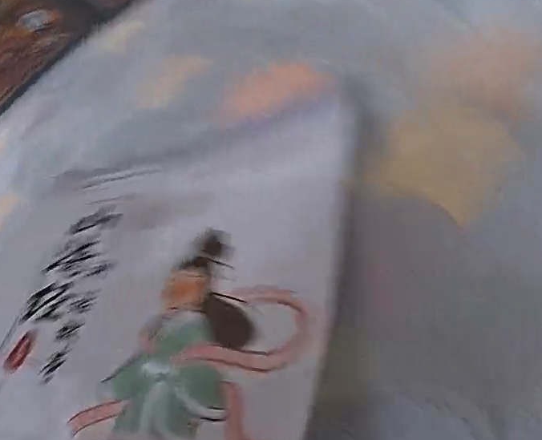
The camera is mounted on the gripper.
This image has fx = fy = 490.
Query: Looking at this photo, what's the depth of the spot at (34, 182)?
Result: Roughly 35.5 cm.
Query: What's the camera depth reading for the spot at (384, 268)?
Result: Roughly 16.2 cm.
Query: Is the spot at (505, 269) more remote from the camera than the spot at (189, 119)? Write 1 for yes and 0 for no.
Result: 0
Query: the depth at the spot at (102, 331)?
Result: Roughly 17.4 cm.
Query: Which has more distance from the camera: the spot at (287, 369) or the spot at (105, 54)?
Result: The spot at (105, 54).
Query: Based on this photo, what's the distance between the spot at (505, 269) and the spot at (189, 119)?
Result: Roughly 18.3 cm.
